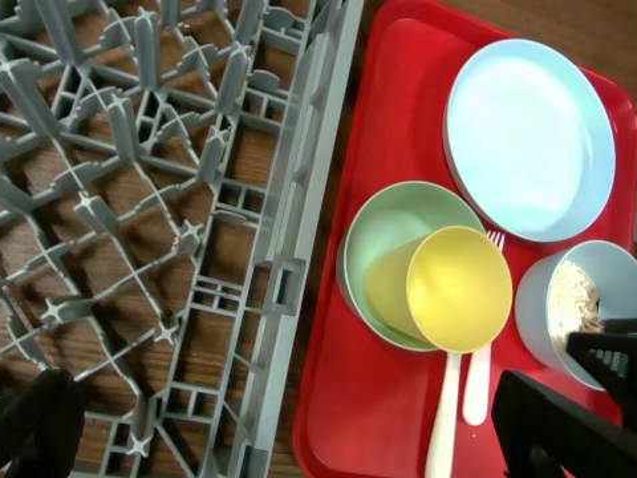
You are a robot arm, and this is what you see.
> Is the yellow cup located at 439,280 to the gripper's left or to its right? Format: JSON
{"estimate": "right"}
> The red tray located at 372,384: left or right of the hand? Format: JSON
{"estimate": "right"}
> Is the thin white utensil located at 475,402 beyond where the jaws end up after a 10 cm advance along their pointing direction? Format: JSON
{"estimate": true}
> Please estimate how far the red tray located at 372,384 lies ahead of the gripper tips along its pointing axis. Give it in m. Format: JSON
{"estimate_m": 0.179}
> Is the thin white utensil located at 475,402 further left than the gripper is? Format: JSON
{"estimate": false}
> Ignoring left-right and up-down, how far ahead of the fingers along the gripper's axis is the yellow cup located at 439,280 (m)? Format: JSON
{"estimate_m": 0.203}
